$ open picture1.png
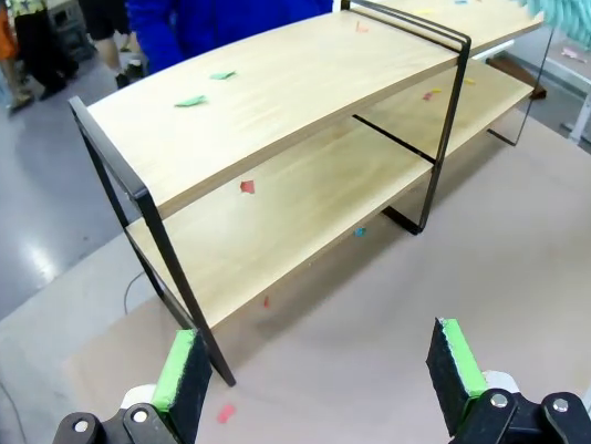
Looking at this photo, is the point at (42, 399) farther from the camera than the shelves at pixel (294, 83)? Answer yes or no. yes
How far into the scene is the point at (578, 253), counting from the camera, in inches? 25.0 inches
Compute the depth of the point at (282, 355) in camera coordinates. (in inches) 21.6 inches
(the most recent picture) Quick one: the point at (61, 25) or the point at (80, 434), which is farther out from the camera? the point at (61, 25)
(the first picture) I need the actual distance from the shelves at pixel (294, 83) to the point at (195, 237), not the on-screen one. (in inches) 8.9 inches
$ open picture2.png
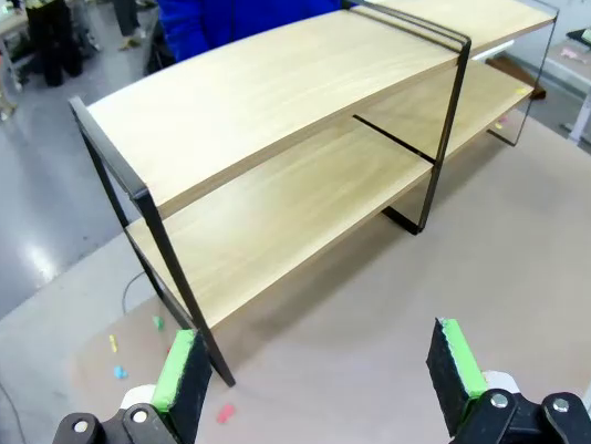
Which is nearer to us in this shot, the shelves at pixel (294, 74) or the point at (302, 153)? the shelves at pixel (294, 74)
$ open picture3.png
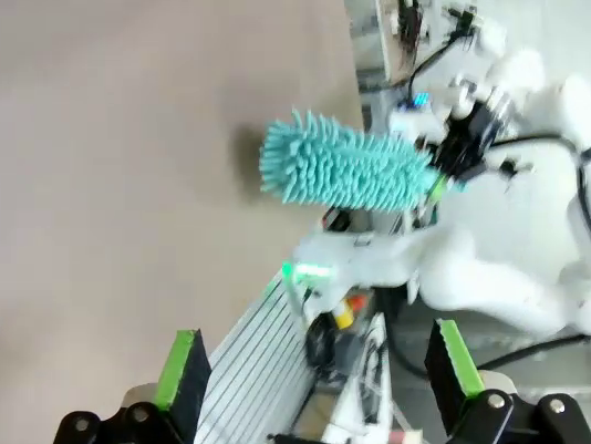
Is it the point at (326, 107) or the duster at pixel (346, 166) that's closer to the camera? the duster at pixel (346, 166)
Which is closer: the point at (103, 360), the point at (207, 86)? the point at (103, 360)
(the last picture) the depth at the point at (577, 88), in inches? 23.3 inches
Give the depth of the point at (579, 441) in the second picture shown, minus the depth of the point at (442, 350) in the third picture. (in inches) -2.1 inches
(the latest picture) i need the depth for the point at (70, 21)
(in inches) 10.0 inches
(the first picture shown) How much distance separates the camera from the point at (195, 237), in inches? 19.3 inches
